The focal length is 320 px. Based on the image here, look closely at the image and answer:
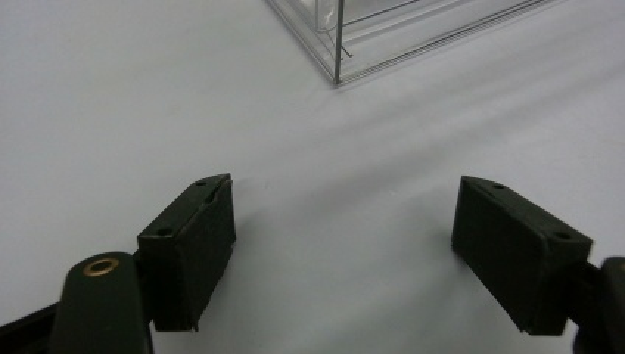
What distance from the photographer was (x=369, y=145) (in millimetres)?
125

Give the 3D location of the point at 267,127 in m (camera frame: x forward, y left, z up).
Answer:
(0.129, 0.018, 0.020)

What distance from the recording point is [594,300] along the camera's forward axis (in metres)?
0.057

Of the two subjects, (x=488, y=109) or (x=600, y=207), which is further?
(x=488, y=109)

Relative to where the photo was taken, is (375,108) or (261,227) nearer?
(261,227)

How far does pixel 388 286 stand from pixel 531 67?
0.123 m

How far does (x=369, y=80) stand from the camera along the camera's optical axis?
0.463ft

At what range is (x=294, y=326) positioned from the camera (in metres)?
0.094

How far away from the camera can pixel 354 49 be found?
0.151 meters

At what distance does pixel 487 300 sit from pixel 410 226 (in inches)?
1.22

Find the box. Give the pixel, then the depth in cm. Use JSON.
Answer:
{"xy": [339, 44], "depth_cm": 13.7}

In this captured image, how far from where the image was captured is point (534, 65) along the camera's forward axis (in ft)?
0.476

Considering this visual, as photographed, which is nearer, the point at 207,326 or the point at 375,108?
the point at 207,326

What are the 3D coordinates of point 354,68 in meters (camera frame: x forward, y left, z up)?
(0.145, -0.019, 0.049)

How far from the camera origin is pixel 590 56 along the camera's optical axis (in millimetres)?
148

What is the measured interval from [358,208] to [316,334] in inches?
1.67

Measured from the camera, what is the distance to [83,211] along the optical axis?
0.367 feet
